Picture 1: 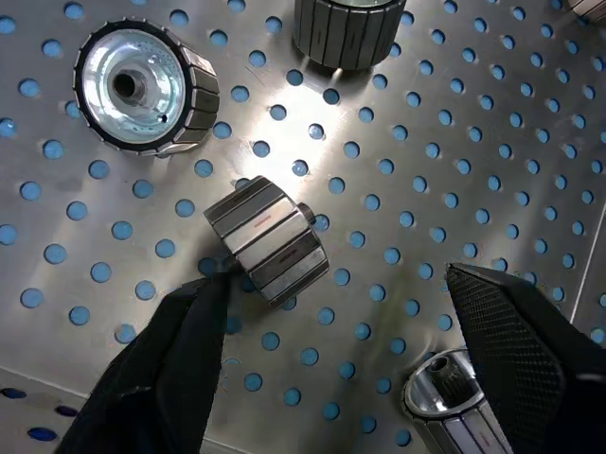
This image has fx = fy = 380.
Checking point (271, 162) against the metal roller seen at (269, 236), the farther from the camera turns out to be point (271, 162).
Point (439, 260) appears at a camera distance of 14.1 centimetres.
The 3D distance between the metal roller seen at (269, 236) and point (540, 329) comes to 6.7 centimetres.
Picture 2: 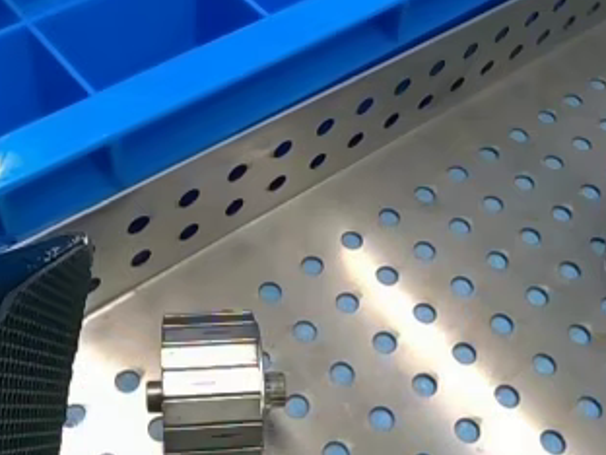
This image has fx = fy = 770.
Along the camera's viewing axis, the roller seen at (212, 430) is 16.0 centimetres out.
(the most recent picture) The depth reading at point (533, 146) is 26.2 centimetres.
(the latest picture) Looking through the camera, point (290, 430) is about 19.3 centimetres away.
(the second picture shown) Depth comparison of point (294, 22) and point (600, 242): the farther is point (600, 242).
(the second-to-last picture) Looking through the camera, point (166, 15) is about 12.7 centimetres away.
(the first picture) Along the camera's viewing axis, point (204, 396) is 7.8 centimetres out.
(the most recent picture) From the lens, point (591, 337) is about 22.1 centimetres away.
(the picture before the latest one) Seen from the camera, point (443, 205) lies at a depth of 14.2 centimetres.
